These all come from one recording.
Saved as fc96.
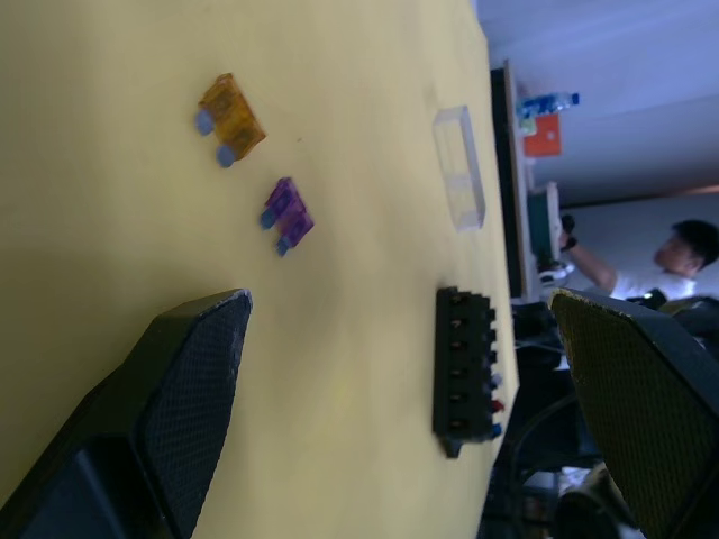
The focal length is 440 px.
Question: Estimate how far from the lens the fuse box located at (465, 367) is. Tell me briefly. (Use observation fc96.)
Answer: Close to 27.0 cm.

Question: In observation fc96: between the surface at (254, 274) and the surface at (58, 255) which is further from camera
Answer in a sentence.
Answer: The surface at (254, 274) lies farther out.

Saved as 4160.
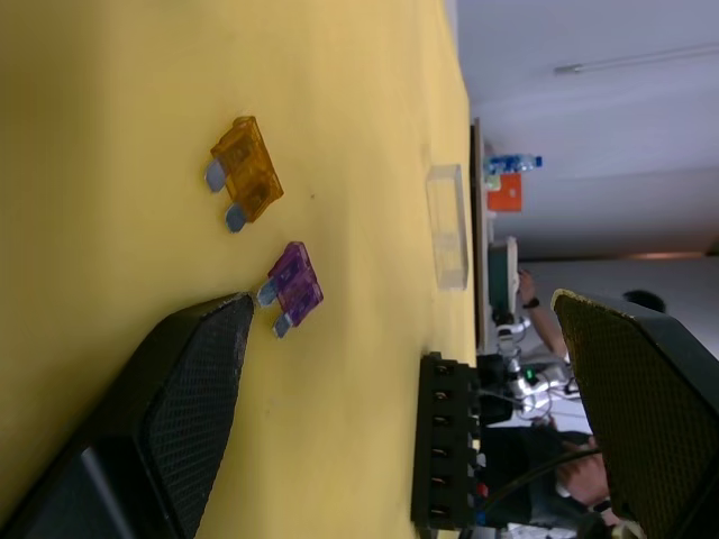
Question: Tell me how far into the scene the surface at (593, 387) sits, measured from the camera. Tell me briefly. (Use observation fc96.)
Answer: Estimated at 8.3 cm.

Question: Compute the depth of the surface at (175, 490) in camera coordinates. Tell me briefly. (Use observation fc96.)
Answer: Approximately 6.3 cm.

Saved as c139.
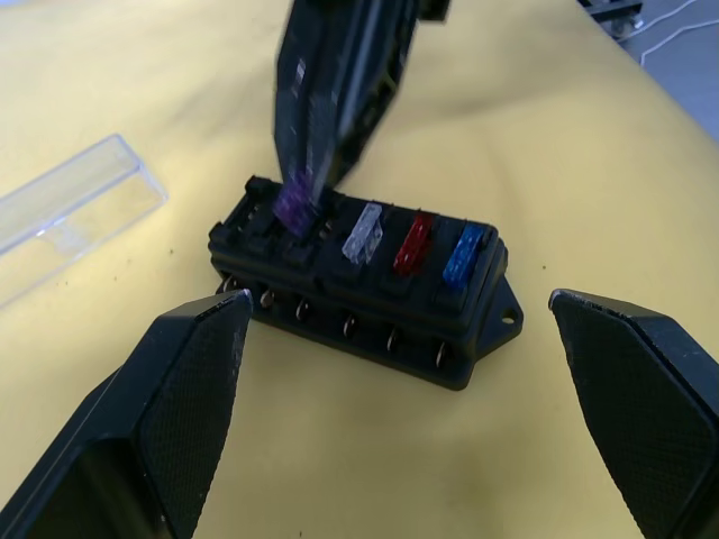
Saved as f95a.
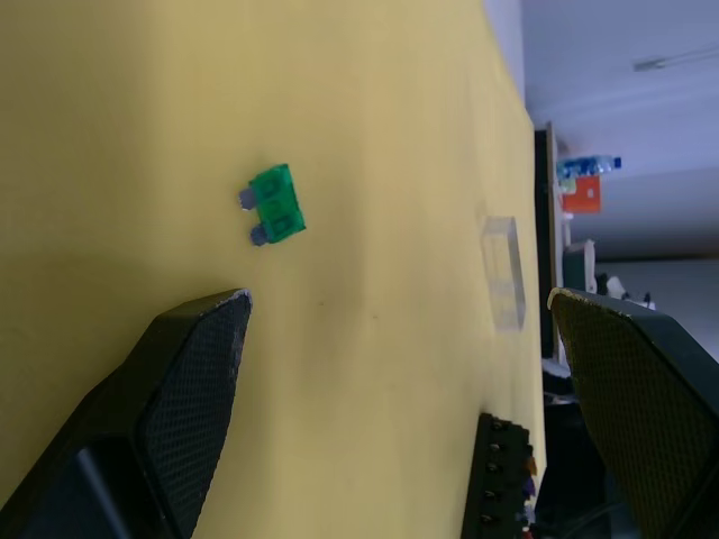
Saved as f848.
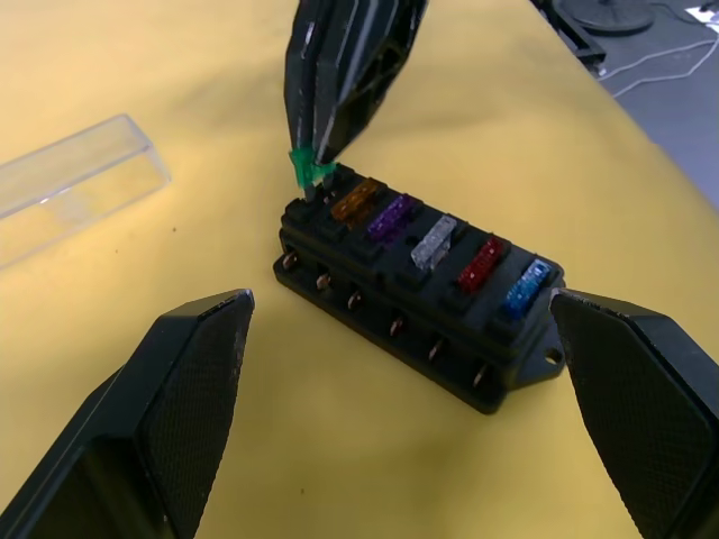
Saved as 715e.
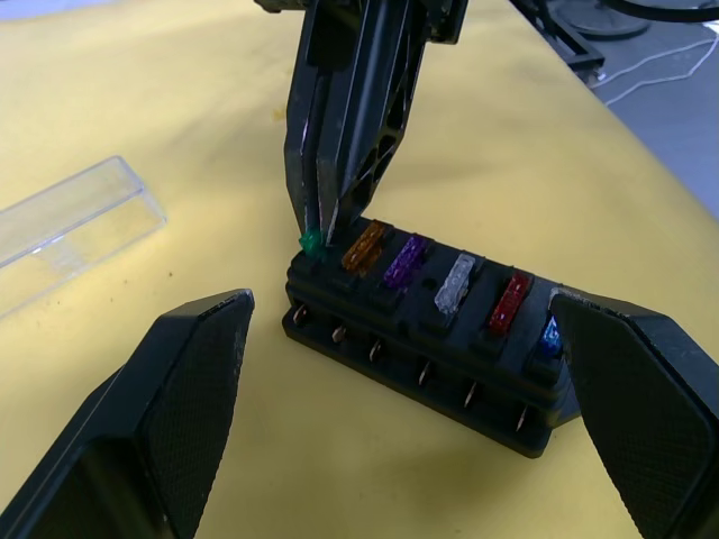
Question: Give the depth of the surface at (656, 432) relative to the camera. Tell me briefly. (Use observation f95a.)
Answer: Maybe 6.5 cm.

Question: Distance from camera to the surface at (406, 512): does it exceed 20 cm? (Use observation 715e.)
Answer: no

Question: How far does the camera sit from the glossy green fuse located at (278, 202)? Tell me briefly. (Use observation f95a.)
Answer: 11.0 cm, roughly.

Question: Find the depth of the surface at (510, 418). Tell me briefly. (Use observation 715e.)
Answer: Around 12.7 cm.

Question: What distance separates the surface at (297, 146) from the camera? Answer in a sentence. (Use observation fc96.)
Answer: It's 13.9 cm away.

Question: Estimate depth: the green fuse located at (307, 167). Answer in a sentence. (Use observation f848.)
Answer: It's roughly 14.9 cm from the lens.

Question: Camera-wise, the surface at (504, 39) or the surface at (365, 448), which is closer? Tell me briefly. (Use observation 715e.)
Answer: Going with the surface at (365, 448).

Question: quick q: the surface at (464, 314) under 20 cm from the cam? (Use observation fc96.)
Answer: no

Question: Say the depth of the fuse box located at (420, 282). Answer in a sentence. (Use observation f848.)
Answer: Its depth is about 13.8 cm.

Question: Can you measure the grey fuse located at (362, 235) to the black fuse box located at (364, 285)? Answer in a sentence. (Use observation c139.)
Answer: I'd say 1.6 cm.

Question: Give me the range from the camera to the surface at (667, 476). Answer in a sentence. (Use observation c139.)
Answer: Its depth is about 6.5 cm.

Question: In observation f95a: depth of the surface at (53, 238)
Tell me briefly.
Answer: Depth: 7.1 cm.

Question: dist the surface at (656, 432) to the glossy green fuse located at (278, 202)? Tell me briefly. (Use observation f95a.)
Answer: 8.8 cm

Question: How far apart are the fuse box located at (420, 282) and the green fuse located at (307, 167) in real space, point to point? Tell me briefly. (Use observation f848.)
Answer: Looks like 5.4 cm.

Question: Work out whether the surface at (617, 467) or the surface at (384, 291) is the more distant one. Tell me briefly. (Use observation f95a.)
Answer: the surface at (384, 291)

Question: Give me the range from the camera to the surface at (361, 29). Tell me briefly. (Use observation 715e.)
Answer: Maybe 11.2 cm.

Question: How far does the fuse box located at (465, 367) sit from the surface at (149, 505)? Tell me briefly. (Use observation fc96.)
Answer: About 23.1 cm.

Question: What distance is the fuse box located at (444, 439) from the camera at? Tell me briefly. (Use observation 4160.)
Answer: Estimated at 25.0 cm.

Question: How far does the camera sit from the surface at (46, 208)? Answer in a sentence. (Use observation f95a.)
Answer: The camera is 7.0 cm from the surface at (46, 208).

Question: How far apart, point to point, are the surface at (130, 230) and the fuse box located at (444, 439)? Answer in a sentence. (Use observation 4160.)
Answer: My estimate is 22.3 cm.

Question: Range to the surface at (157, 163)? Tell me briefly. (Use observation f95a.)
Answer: Maybe 8.7 cm.

